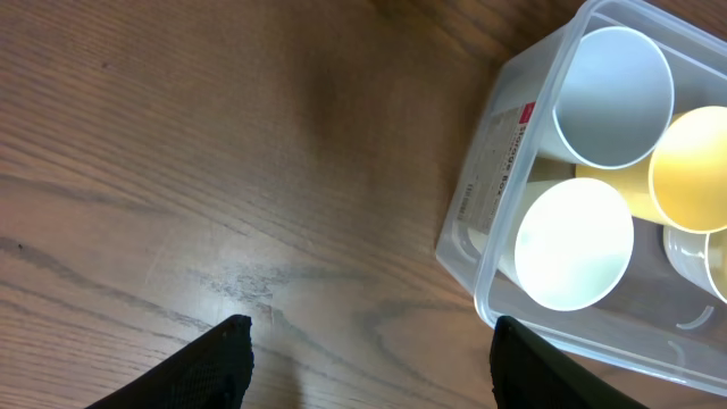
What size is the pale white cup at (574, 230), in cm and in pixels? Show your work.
True span ≈ 7.6 cm
Endpoints: (548, 306), (592, 180)
Apparent span = √((592 − 548)² + (306 − 180)²) = 133 px
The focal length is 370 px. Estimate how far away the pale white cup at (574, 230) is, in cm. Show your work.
Depth = focal length × true span / apparent span = 370 × 7.6 / 133 = 21.1 cm
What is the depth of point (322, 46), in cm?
25.5
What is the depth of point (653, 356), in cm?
23.5
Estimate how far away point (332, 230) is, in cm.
27.2
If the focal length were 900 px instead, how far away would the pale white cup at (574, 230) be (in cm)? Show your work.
Depth = focal length × true span / apparent span = 900 × 7.6 / 133 = 51.4 cm
